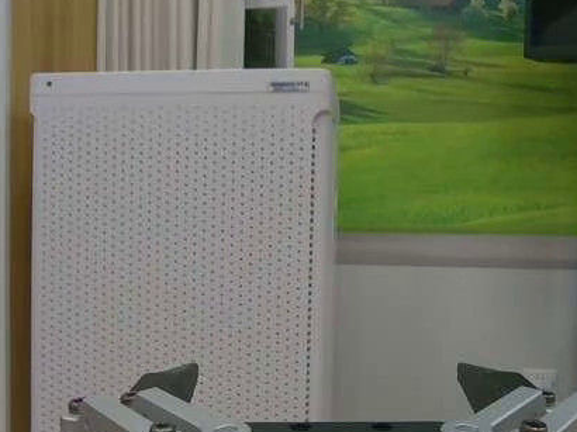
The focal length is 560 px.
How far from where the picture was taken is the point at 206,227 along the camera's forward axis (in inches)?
38.66

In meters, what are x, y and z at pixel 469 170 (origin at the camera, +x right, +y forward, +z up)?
(0.463, 1.421, 0.114)

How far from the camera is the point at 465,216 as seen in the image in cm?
142.1

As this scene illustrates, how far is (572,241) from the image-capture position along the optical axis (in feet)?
4.503

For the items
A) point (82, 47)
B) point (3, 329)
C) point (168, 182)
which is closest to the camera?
point (168, 182)

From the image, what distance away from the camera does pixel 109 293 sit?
3.307ft

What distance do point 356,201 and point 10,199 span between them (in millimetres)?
816

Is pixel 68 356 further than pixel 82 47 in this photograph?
No

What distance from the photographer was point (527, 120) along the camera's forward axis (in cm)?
139.8

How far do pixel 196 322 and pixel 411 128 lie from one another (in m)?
0.791

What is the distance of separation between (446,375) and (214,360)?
72.4 cm

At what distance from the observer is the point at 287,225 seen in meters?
0.959

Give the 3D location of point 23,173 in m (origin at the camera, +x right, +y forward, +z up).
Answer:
(-0.532, 1.124, 0.083)

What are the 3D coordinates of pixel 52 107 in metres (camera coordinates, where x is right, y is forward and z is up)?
(-0.431, 1.032, 0.197)

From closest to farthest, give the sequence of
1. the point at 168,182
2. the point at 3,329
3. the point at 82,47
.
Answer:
1. the point at 168,182
2. the point at 3,329
3. the point at 82,47

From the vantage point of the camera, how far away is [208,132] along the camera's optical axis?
38.75 inches

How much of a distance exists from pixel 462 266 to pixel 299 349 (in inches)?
25.35

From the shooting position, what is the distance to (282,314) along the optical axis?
3.142 feet

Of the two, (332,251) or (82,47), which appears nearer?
(332,251)

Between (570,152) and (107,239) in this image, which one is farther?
(570,152)

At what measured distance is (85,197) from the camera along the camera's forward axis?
101.9 cm

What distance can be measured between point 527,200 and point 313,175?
712 millimetres

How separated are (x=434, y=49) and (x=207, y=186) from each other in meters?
0.786
